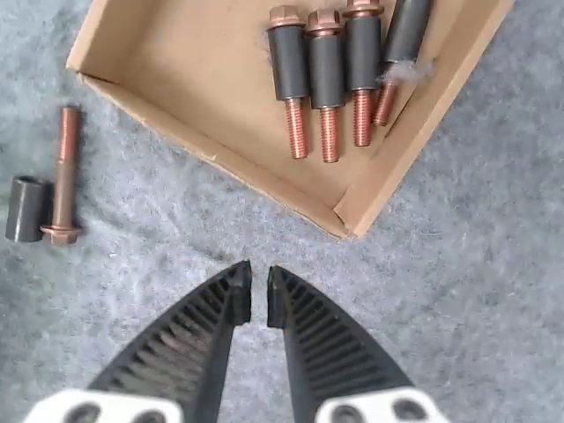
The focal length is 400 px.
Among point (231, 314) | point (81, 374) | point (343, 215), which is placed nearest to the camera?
point (231, 314)

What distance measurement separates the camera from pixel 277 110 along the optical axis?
0.218 meters

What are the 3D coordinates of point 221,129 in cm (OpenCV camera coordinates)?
(-3.8, -4.6, 21.9)

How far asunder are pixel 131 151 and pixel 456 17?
0.622ft

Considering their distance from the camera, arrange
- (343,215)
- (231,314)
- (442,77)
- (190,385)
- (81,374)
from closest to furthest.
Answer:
(190,385) → (231,314) → (442,77) → (343,215) → (81,374)

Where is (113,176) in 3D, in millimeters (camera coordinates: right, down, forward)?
(-100, -20, 225)

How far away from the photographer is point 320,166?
222 millimetres

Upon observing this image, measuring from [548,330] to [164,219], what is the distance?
0.240m

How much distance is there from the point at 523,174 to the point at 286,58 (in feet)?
0.482

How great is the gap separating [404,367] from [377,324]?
0.109 ft

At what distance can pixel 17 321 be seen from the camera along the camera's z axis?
0.782 ft

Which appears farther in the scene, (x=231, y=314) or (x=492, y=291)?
(x=492, y=291)

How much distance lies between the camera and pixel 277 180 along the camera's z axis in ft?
0.714

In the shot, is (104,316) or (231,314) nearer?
(231,314)

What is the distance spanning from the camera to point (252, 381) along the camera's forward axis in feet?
0.809

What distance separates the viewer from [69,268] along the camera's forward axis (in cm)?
23.4

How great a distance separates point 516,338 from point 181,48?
257 millimetres

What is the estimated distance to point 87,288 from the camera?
0.236 meters

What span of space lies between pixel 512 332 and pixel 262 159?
0.603 ft

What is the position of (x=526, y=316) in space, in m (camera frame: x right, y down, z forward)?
(0.142, 0.063, 0.240)

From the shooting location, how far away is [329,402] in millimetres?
78

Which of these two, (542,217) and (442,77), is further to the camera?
(542,217)

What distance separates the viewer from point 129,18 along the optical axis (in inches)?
7.20
